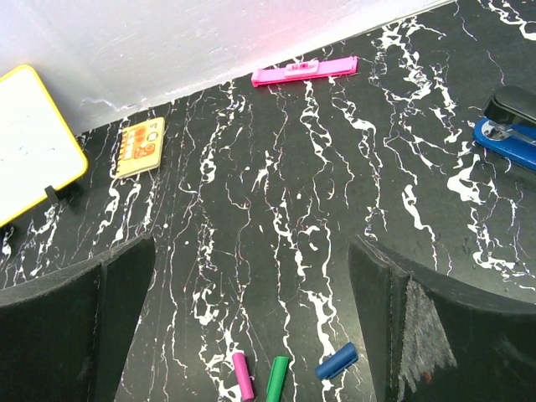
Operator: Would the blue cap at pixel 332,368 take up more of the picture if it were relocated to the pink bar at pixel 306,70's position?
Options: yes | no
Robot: no
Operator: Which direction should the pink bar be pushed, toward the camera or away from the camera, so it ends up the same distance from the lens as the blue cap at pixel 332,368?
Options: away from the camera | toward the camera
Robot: toward the camera
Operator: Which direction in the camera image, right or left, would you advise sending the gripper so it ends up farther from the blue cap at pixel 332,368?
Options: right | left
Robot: left
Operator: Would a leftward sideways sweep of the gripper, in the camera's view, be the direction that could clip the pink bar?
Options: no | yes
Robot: no
